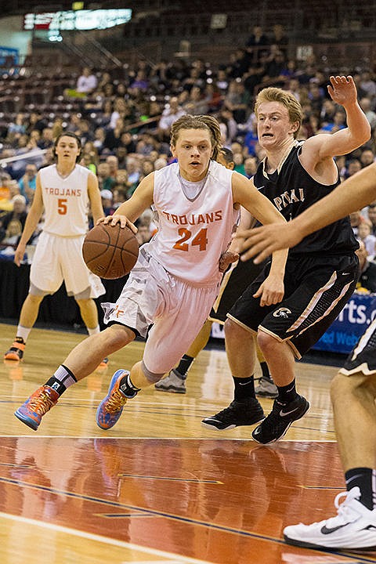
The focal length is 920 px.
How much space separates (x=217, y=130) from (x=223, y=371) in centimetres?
454

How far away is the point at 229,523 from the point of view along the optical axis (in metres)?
3.46

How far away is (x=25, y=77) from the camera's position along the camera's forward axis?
2489cm

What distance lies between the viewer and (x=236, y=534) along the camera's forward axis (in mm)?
3295

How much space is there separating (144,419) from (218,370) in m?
3.53

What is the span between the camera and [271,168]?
5430 mm

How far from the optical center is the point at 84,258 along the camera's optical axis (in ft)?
16.1

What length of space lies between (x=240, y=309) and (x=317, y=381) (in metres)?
3.92

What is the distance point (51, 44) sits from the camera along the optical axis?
26.8 m

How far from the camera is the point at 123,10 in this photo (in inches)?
1032

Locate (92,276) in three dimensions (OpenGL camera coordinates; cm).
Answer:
(-90, 6, -865)

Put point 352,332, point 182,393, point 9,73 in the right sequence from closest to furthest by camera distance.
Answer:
point 182,393 → point 352,332 → point 9,73

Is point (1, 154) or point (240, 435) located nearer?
point (240, 435)

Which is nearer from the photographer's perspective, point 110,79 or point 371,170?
point 371,170

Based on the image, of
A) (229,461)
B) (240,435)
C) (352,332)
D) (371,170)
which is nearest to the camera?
(371,170)

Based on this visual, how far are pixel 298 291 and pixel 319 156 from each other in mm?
761

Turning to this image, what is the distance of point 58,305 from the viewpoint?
510 inches

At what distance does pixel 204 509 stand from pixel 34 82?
2199cm

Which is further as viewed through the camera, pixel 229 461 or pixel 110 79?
pixel 110 79

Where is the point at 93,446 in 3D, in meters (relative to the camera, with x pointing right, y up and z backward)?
(-0.50, -0.86, -4.84)

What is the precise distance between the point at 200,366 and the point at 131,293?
4.84m

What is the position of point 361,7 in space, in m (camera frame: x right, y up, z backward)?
(3.99, 6.32, -21.14)

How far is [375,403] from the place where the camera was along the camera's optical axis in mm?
3350
